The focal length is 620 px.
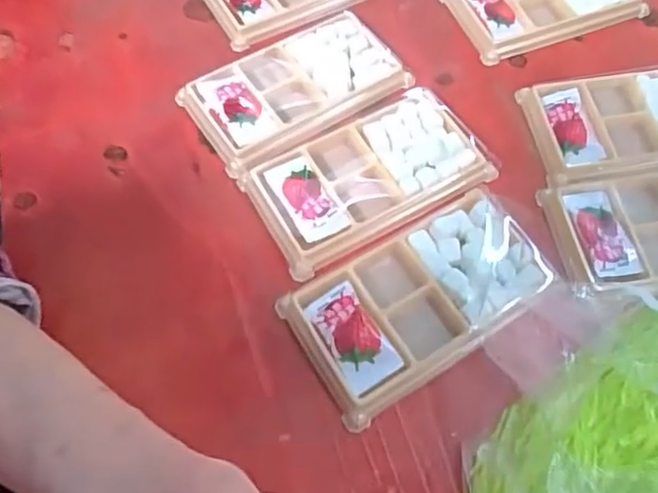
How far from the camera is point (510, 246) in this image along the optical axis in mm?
338

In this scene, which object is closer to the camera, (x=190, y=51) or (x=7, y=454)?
(x=7, y=454)

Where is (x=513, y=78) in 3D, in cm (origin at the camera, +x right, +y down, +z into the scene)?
(12.7, -11.5, 40.8)

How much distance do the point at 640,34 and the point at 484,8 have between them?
11.8 cm

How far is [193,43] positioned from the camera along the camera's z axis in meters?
0.449

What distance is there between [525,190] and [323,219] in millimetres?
124

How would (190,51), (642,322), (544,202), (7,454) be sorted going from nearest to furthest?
(7,454)
(642,322)
(544,202)
(190,51)

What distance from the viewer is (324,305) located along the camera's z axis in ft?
1.081

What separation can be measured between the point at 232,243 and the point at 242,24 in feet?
0.553

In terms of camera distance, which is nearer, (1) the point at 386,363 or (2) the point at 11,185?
(1) the point at 386,363

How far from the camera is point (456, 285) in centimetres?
32.6

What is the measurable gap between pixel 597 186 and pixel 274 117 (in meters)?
0.203

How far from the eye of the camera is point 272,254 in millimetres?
359

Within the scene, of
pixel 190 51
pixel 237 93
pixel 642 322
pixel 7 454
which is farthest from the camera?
pixel 190 51

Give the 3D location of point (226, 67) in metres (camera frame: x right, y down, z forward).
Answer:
(-0.067, -0.120, 0.418)

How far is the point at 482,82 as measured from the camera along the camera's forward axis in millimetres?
408

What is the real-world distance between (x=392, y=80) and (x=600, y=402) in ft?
0.784

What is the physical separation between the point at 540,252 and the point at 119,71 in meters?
0.304

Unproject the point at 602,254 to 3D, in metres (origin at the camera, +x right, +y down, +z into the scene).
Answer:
(0.151, 0.005, 0.330)

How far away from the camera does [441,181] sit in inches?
14.09

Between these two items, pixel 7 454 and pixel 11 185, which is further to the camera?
pixel 11 185

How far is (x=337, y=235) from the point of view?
0.348 meters

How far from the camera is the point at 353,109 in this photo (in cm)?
39.5
